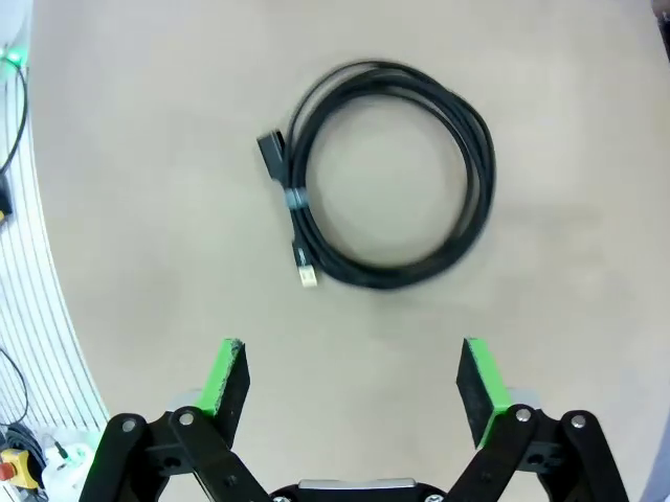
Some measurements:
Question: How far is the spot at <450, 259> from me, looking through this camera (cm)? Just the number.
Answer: 25.6

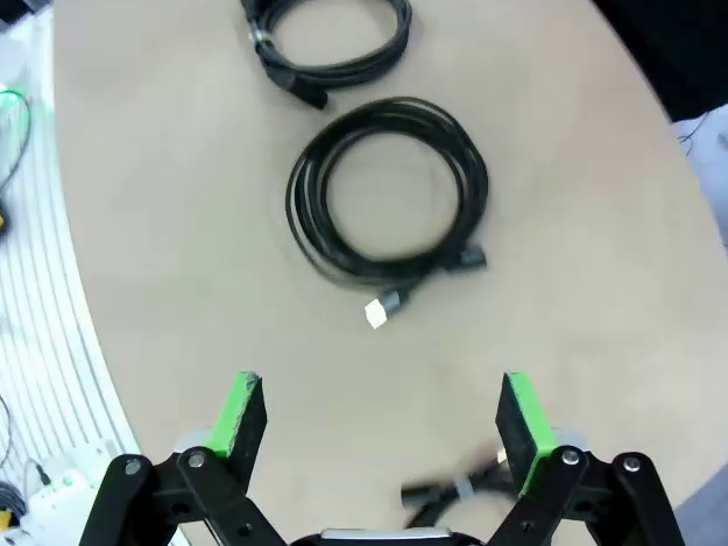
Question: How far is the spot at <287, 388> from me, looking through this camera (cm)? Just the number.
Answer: 32.0

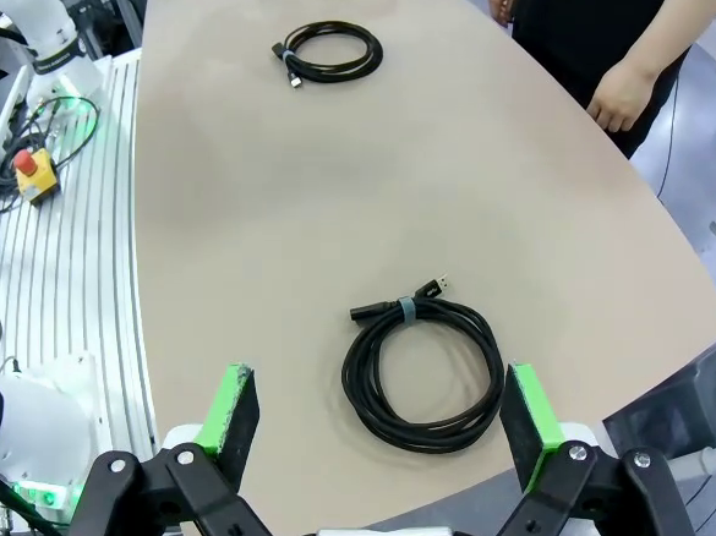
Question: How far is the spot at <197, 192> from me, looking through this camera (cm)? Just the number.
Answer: 48.8

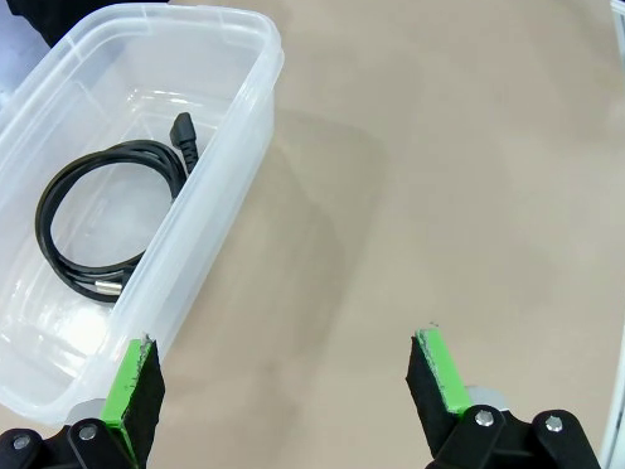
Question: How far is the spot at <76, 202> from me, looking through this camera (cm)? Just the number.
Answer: 38.9

